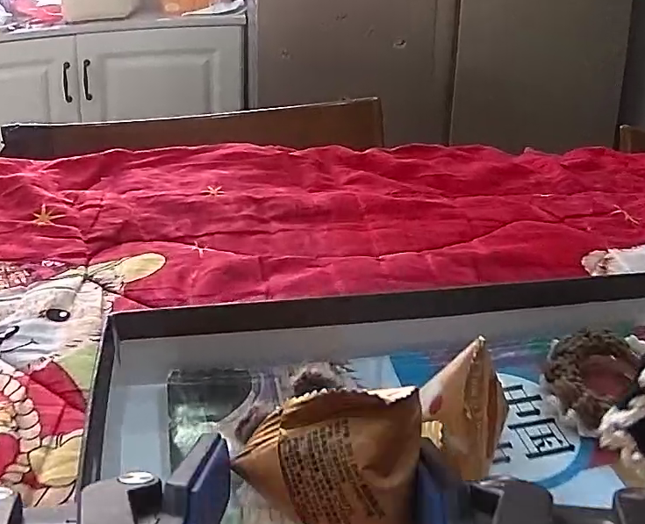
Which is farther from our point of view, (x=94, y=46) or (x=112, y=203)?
(x=94, y=46)

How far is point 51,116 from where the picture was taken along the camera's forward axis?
5.475 feet

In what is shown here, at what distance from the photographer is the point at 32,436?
0.847ft

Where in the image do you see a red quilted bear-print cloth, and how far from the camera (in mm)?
(235, 226), 458 mm

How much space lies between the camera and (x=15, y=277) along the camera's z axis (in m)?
0.39

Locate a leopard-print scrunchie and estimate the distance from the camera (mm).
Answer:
(591, 380), 279 mm

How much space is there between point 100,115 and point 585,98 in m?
1.27

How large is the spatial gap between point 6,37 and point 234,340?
164.0 centimetres

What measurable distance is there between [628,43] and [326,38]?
81.8 centimetres

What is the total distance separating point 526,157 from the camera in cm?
63.6

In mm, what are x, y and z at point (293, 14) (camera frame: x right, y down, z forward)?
(-61, -527, 1322)

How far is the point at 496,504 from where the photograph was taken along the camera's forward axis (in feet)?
0.33

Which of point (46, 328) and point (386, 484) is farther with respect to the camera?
point (46, 328)

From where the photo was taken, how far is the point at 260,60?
1.35 metres

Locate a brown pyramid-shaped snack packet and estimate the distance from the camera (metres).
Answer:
(340,464), 0.134 metres

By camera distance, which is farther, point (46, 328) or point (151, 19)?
point (151, 19)

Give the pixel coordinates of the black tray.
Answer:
(411, 305)

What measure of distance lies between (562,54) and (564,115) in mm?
151

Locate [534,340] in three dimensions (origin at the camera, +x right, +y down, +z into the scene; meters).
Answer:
(0.111, 0.040, 0.327)

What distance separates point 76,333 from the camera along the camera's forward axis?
33.1 cm

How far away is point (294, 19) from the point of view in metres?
1.33
